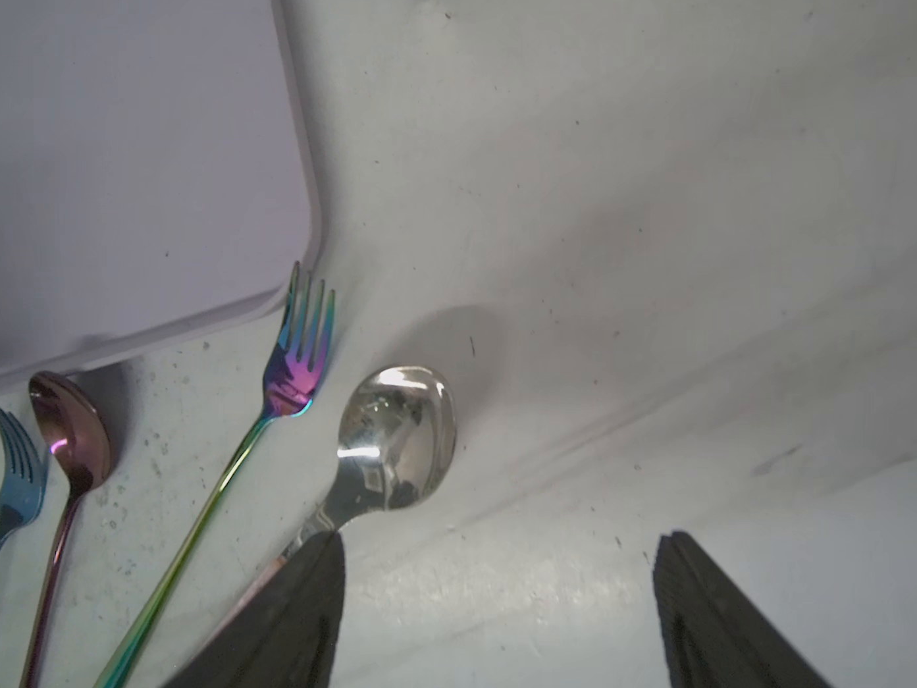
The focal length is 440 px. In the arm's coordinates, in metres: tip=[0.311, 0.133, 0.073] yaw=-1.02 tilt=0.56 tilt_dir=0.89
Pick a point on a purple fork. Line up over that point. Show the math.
Purple fork: pixel (296, 362)
Going straight down, the gripper lands at: (540, 476)
Gap right in the image ≈ -0.087 m
Gap up in the image ≈ 0.035 m
Image right, in the arm's axes = (cos(yaw), sin(yaw)) = (cos(-1.02), sin(-1.02)) = (0.523, -0.852)
Image up, in the arm's axes = (-sin(yaw), cos(yaw)) = (0.852, 0.523)
Move = gap right · image right + gap up · image up = -0.087 · (0.523, -0.852) + 0.035 · (0.852, 0.523) = (-0.016, 0.092) m
New position = tip + move = (0.311, 0.133) + (-0.016, 0.092) = (0.295, 0.225) m
Length of the move = √((-0.016)² + 0.092²) = 0.093 m
Lined up before the move (within 0.02 m)? 0.093 ≥ 0.02, so no
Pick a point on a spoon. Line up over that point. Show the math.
Spoon: pixel (68, 420)
Going straight down, the gripper lands at: (540, 476)
Gap right in the image ≈ -0.187 m
Gap up in the image ≈ 0.011 m
Image right, in the arm's axes = (cos(yaw), sin(yaw)) = (cos(-1.02), sin(-1.02)) = (0.523, -0.852)
Image up, in the arm's axes = (-sin(yaw), cos(yaw)) = (0.852, 0.523)
Move = gap right · image right + gap up · image up = -0.187 · (0.523, -0.852) + 0.011 · (0.852, 0.523) = (-0.088, 0.165) m
New position = tip + move = (0.311, 0.133) + (-0.088, 0.165) = (0.223, 0.298) m
Length of the move = √((-0.088)² + 0.165²) = 0.187 m
Lined up before the move (within 0.02 m)? 0.187 ≥ 0.02, so no
